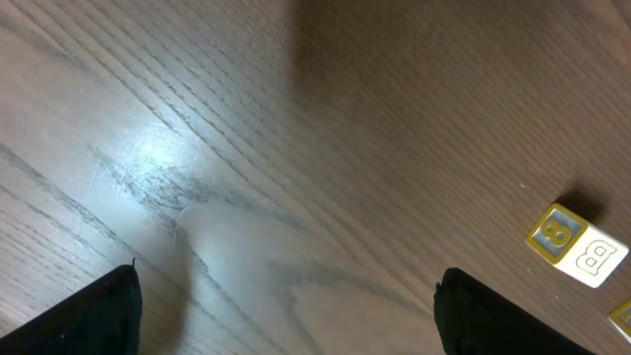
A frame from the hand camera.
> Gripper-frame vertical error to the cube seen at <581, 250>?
Down: 6.9 cm.
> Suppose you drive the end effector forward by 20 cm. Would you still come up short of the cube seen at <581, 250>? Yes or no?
No.
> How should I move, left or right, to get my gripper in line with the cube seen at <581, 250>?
Right.
